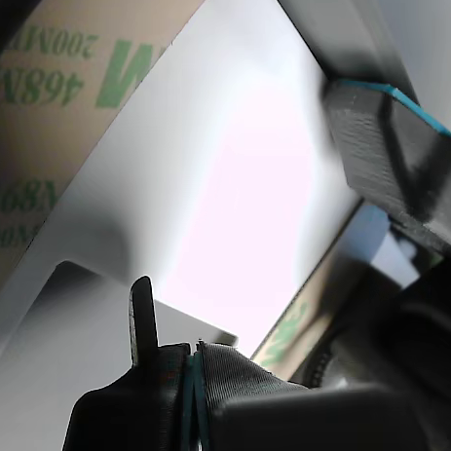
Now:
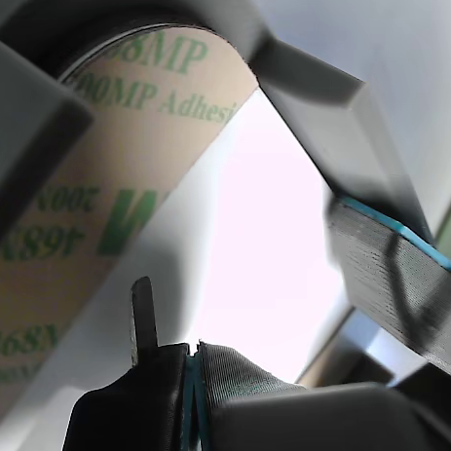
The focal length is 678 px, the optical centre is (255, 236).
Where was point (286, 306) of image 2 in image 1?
[287, 193]
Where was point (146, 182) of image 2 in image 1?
[143, 32]
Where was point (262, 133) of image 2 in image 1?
[251, 1]
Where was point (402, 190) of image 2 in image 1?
[391, 63]
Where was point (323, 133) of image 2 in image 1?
[309, 0]
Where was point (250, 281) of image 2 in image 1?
[249, 158]
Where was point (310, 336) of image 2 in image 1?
[313, 234]
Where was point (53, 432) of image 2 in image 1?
[54, 310]
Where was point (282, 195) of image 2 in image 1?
[275, 68]
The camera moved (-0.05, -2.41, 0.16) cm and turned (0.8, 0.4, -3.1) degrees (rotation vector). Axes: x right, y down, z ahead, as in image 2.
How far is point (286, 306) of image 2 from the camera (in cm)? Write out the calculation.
Match in image 1: (287, 193)
Lens distortion: small
Without the rotation = (287, 193) rotated by (-0.8, -0.4, 3.1) degrees = (284, 204)
Disparity in y = 204 − 306 = -102 px
Pixels from centre = 204 − 236 = -32 px
Depth = (focal length × move down − pixels from centre × move ahead) / disparity = (678 × (-2.41) − (-32) × 0.16) / (-102) = (-1633.98 − (-5.12)) / (-102) = -1628.86 / (-102) = 16.0 cm
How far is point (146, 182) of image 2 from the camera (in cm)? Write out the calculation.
Match in image 1: (143, 32)
Lens distortion: too large to triangulate
Depth by eye ≈ 10.2 cm
